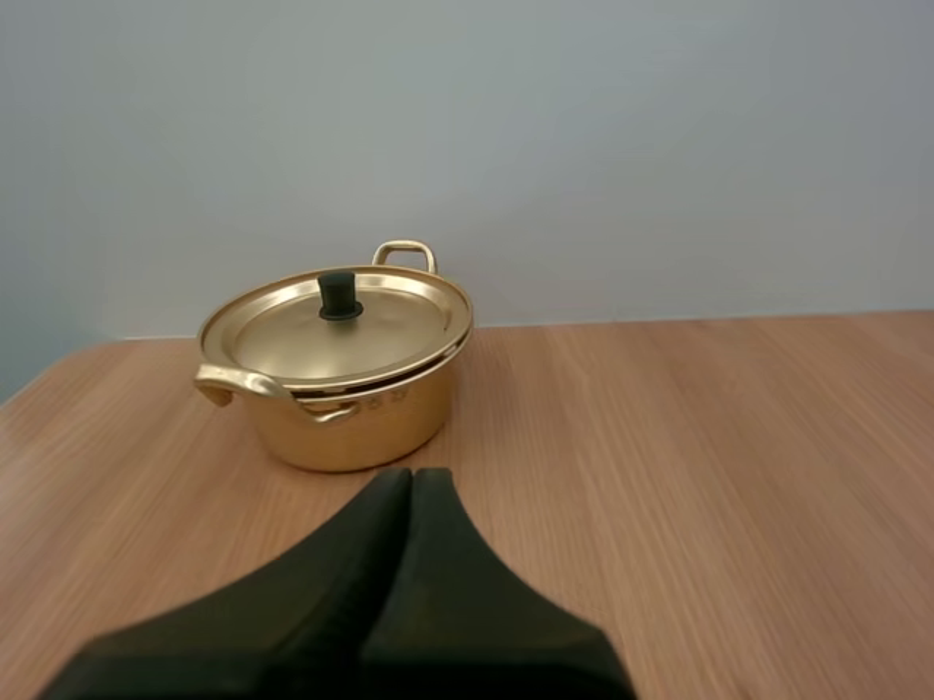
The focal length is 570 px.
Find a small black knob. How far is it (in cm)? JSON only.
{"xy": [340, 292], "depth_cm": 34.0}
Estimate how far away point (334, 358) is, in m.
0.306
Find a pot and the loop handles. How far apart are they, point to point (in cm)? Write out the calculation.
Pot: at (340, 401), depth ≈ 29.0 cm
Loop handles: at (241, 382), depth ≈ 27.5 cm
Difference in the image plane ≈ 4.6 cm
Depth difference = 29.0 − 27.5 = 1.5 cm
Straight-line distance = √(difference in the image plane² + depth difference²) = √(4.6² + 1.5²) = 4.8 cm
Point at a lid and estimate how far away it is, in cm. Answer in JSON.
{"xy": [350, 333], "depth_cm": 32.8}
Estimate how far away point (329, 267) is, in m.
0.476
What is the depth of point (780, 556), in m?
0.274
